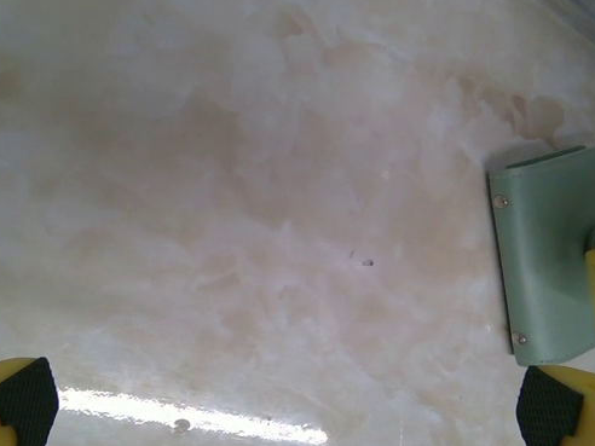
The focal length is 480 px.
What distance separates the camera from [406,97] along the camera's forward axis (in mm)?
223

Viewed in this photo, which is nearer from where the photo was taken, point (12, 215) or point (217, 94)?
point (12, 215)

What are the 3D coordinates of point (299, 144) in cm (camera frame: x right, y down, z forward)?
(0.1, -3.4, 20.3)

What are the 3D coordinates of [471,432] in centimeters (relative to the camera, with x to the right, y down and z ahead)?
(9.1, 11.0, 25.4)

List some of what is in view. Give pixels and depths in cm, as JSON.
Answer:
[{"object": "table", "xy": [207, 160], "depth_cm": 18.8}]

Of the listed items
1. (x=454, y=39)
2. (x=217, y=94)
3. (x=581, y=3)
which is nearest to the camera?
(x=217, y=94)

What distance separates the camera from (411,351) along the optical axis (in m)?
0.235

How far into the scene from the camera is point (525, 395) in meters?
0.094

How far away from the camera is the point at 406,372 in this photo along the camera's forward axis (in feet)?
0.770

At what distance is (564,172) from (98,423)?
24.0 centimetres

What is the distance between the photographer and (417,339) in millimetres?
236

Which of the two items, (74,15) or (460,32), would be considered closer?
(74,15)

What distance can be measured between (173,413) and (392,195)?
0.134 metres

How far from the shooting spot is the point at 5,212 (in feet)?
0.528

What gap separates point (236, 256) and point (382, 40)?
0.118m

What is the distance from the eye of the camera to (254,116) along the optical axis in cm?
19.4

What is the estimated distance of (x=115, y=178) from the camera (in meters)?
0.175
